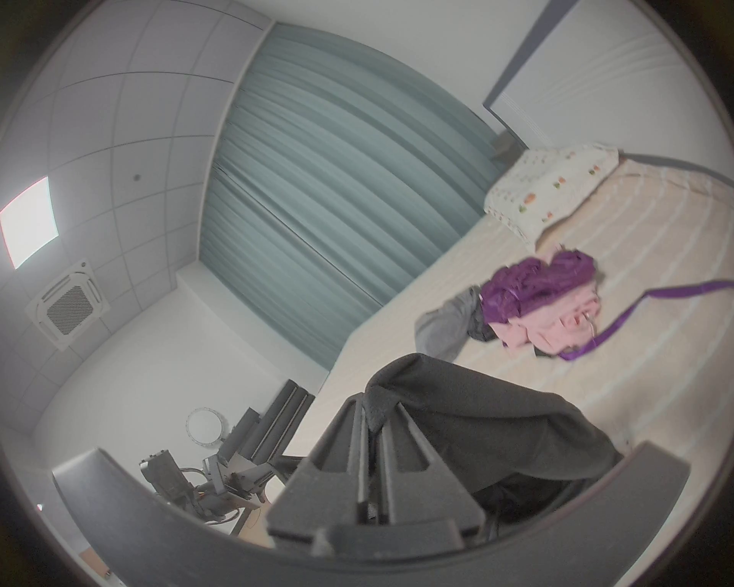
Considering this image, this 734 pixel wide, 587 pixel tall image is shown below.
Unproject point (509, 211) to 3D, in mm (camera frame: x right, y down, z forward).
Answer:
(546, -313, 618)

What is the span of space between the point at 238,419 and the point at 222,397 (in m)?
0.363

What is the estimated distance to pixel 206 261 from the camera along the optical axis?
2600 millimetres

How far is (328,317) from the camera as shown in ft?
7.601

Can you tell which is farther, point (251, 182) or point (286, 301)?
point (286, 301)

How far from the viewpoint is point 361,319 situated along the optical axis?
217.2 cm

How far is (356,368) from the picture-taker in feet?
3.641

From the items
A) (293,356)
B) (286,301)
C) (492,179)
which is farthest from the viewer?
(293,356)

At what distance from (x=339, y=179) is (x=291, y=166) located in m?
0.489

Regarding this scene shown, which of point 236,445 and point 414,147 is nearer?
point 414,147

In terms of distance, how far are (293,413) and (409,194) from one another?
9.396ft

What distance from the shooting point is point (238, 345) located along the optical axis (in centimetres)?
255.9

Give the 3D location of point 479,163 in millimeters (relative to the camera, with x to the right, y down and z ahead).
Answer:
(796, -917, 1123)

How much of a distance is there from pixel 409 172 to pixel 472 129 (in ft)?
1.836

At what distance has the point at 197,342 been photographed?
2.298 meters

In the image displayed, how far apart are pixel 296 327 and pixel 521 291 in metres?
2.672

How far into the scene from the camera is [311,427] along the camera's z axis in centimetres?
97.7

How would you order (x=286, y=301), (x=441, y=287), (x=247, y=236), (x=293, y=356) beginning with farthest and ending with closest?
(x=293, y=356)
(x=286, y=301)
(x=247, y=236)
(x=441, y=287)

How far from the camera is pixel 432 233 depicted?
4.878ft

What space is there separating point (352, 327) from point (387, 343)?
52.04 inches

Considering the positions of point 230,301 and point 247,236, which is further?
point 230,301

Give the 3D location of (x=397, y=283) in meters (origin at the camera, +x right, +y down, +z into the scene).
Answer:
(0.290, -0.097, 1.811)

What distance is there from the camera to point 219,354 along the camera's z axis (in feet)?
7.939
